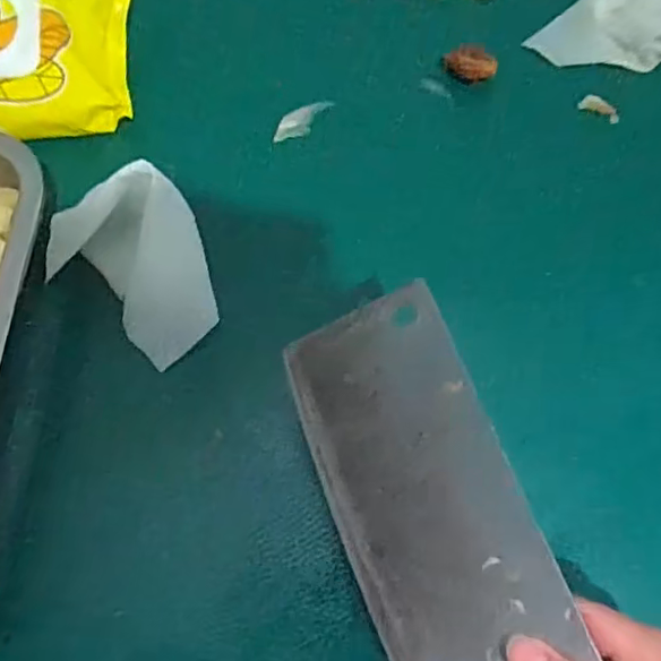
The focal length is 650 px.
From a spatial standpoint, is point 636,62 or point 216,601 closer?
point 216,601

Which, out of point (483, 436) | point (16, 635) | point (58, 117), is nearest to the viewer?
point (483, 436)

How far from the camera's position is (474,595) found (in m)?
0.28

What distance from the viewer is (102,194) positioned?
363mm

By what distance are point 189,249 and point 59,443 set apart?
12.5 centimetres

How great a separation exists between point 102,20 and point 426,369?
297mm

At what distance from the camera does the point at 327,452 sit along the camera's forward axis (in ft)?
0.99

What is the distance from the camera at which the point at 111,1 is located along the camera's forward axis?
15.84 inches

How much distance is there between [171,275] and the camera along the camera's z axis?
1.170 feet

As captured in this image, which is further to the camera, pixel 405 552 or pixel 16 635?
pixel 16 635

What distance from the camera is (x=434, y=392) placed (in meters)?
0.29

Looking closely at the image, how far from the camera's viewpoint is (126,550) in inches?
13.48

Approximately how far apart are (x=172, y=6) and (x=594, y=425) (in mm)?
391

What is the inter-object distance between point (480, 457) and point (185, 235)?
19.7cm

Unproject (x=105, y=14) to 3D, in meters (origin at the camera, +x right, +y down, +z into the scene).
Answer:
(-0.138, -0.194, 0.401)

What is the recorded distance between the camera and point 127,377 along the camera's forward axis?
355mm

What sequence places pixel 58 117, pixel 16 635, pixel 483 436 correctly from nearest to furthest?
pixel 483 436
pixel 16 635
pixel 58 117

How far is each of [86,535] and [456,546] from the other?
19.2 cm

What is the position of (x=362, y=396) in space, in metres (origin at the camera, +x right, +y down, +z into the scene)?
(0.015, 0.030, 0.299)

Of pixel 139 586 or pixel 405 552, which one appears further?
pixel 139 586

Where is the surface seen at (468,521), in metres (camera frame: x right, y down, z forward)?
(0.059, 0.081, 0.279)

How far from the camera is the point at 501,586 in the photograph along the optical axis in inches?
10.67

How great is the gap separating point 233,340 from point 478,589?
0.17 m
